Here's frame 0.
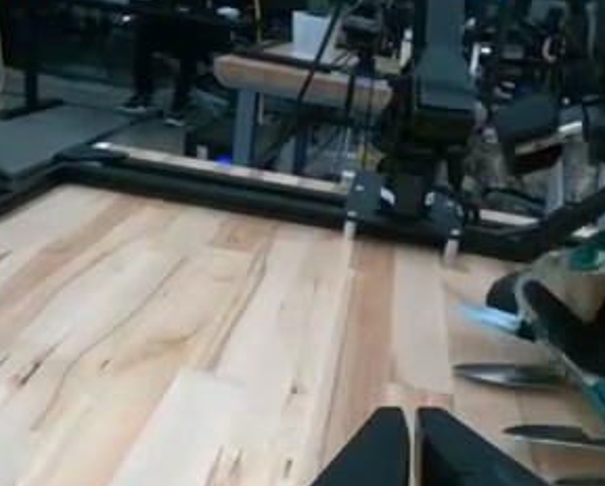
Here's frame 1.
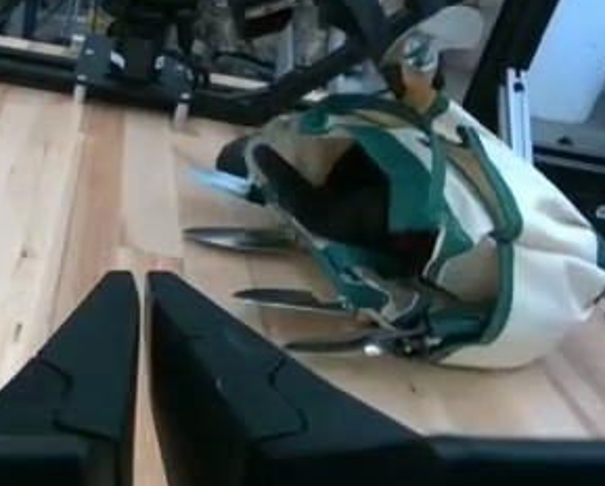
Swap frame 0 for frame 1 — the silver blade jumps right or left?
Left
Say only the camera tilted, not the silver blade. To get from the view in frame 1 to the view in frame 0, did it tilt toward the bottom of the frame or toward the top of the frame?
Toward the top of the frame
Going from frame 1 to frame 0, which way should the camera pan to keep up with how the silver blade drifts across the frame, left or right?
Right
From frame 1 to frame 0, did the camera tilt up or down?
Up
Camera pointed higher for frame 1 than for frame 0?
No
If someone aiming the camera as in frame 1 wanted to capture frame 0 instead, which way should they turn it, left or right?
Left
